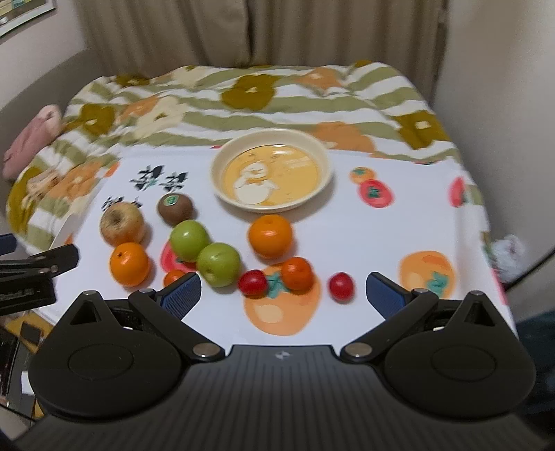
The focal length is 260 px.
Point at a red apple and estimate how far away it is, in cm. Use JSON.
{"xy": [253, 284], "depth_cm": 29.6}
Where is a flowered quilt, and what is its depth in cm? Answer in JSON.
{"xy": [363, 107], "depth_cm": 84.9}
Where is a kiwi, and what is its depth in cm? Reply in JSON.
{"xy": [174, 207], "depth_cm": 36.1}
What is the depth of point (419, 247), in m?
0.335
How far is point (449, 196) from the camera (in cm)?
38.3
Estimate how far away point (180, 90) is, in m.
1.077
